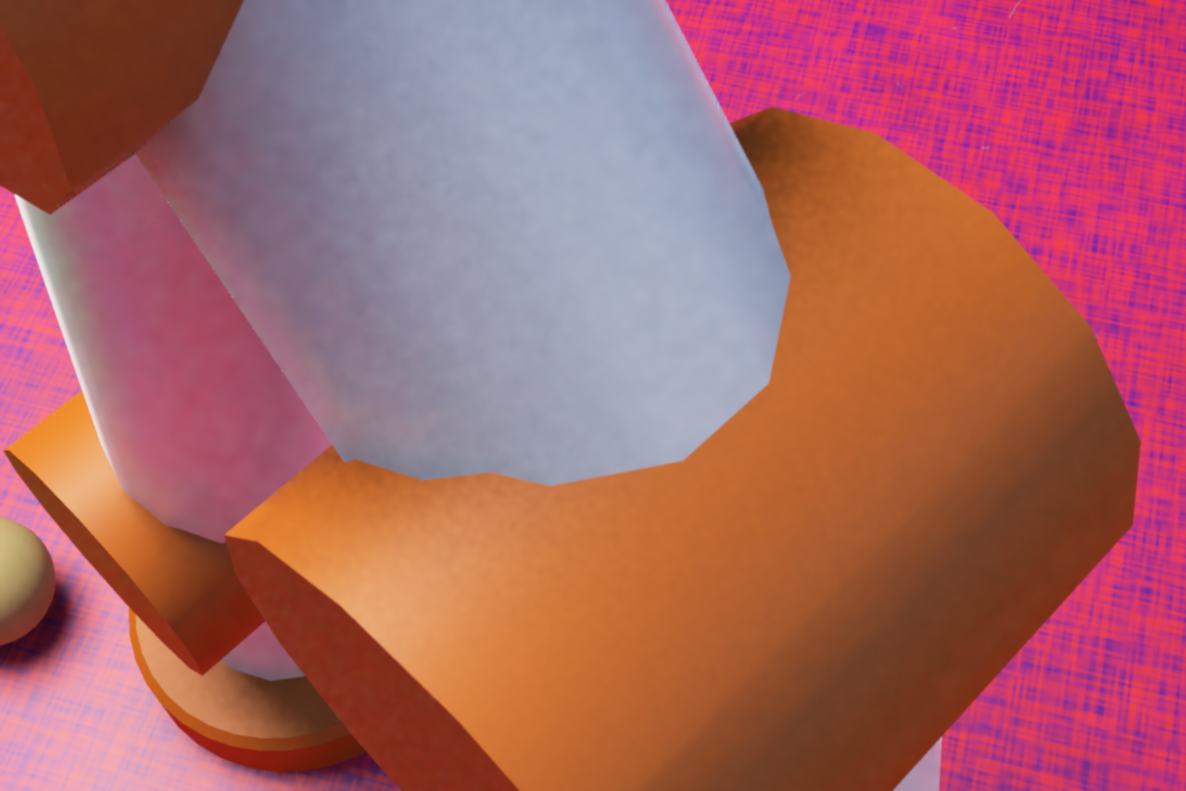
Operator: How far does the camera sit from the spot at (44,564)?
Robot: Approximately 27.9 inches.
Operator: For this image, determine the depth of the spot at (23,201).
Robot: Approximately 13.3 inches.
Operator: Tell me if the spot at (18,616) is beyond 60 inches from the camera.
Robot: No.
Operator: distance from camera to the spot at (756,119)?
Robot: Approximately 11.0 inches.
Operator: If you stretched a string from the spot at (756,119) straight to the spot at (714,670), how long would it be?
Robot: Approximately 4.0 inches.
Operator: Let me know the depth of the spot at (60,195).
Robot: Approximately 8.5 inches.
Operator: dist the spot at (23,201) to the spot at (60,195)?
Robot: Approximately 5.2 inches.
